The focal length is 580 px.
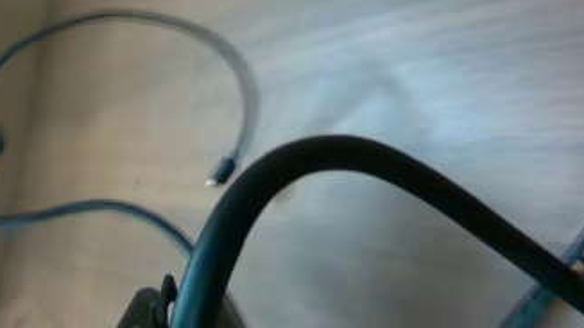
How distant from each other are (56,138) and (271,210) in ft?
1.765

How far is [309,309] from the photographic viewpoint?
43.4cm

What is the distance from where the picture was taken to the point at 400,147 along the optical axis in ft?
1.295

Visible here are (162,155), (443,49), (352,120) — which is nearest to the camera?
(443,49)

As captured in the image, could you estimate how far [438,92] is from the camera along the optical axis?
38.0cm

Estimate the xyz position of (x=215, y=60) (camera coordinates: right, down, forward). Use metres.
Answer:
(-0.076, -0.103, 0.567)

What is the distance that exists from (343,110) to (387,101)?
0.040 metres

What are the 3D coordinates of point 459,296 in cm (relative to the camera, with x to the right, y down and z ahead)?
(9.0, 7.2, 35.4)

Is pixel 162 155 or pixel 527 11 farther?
pixel 162 155

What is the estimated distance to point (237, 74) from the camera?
1.766ft

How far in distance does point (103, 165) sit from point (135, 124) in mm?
89

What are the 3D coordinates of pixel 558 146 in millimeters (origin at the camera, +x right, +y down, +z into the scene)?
(133, -11, 325)

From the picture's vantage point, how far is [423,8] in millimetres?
395

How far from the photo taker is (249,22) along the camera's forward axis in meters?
0.535

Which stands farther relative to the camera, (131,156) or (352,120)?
(131,156)

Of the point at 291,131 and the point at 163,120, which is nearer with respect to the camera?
the point at 291,131

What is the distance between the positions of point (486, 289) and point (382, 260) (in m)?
0.069

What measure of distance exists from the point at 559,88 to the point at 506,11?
0.057 m

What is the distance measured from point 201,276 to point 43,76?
100.5 cm

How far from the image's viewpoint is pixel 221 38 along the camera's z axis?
1.851ft

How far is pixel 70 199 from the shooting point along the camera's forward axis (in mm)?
793

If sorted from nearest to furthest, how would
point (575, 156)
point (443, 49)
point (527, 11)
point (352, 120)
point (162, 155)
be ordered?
point (575, 156) → point (527, 11) → point (443, 49) → point (352, 120) → point (162, 155)

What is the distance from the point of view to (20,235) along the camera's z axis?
932mm
